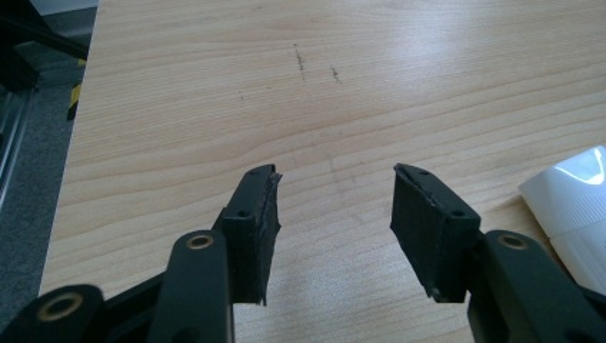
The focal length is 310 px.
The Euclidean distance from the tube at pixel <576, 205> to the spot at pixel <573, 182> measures 0.9 centimetres.
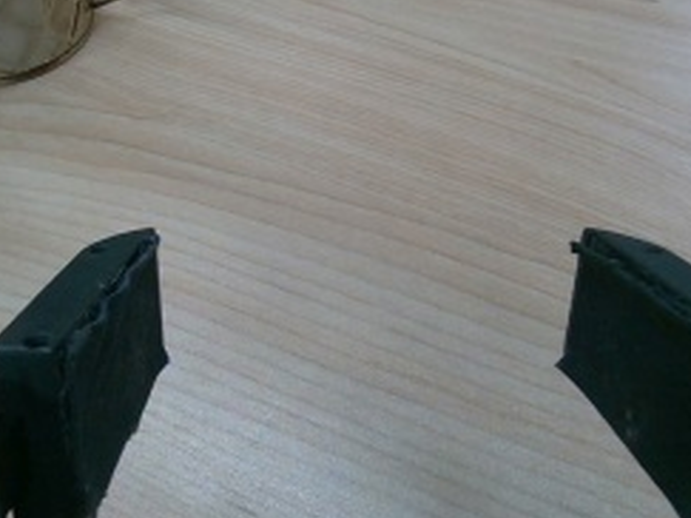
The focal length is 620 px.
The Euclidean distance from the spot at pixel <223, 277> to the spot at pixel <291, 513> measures 6.5 centimetres.
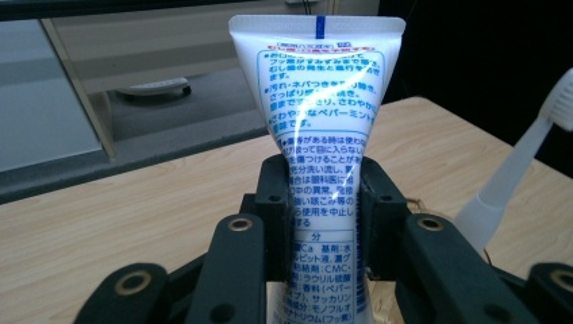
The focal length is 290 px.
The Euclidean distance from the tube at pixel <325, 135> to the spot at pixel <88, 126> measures 137.3 centimetres.
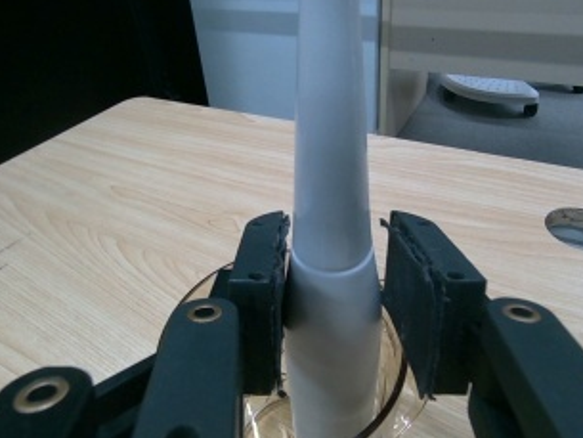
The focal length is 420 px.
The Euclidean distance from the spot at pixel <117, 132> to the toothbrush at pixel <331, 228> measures 47.7 centimetres.
